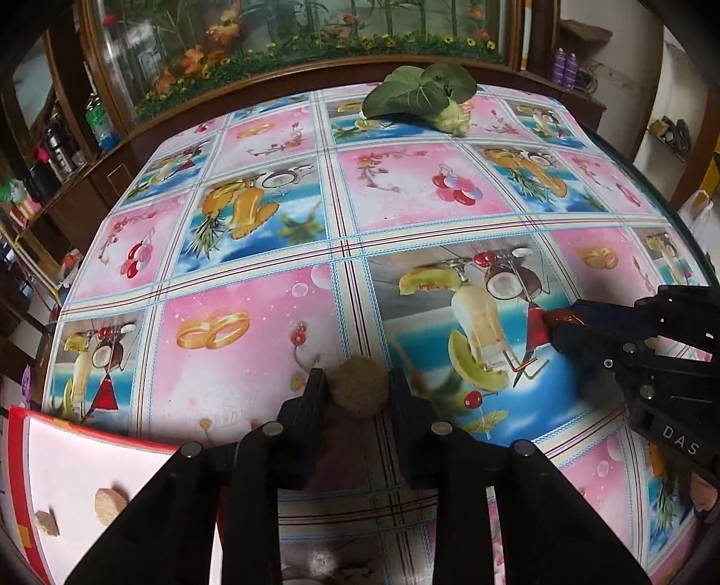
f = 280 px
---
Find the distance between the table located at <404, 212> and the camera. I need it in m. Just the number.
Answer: 0.193
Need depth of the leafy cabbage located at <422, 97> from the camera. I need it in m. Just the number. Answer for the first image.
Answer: 0.242
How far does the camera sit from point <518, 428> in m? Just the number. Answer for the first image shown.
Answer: 0.110
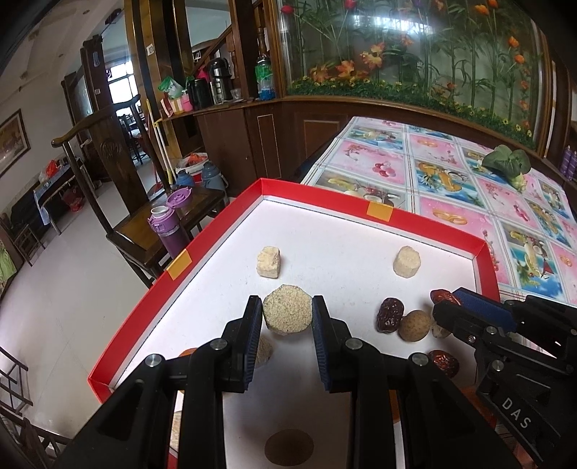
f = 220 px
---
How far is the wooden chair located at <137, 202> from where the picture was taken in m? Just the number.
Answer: 0.828
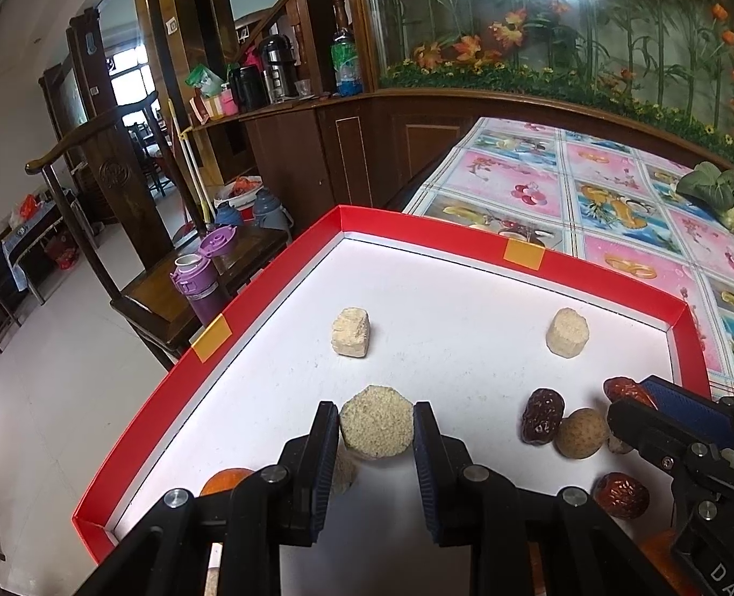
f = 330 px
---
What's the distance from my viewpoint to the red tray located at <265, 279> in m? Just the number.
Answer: 0.191
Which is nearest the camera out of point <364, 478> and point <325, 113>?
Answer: point <364, 478>
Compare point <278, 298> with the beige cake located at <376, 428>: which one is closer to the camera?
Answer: beige cake located at <376, 428>
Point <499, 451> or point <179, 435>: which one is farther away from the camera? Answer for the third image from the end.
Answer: point <179, 435>
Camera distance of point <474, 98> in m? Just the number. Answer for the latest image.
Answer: 1.052
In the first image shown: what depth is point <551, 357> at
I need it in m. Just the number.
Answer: 0.126
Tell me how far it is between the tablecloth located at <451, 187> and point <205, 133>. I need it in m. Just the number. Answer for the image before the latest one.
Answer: 1.580
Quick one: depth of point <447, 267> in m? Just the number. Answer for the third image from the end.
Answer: 0.162
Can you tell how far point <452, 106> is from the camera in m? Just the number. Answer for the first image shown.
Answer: 0.239
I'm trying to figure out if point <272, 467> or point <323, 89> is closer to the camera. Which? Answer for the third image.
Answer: point <272, 467>
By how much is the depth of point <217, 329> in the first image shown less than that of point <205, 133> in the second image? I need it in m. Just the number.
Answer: 1.248
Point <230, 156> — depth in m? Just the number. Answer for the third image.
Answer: 1.784
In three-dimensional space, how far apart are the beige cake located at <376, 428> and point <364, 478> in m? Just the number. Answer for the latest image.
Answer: 0.032
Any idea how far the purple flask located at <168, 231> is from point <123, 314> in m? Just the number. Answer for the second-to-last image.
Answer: 0.981
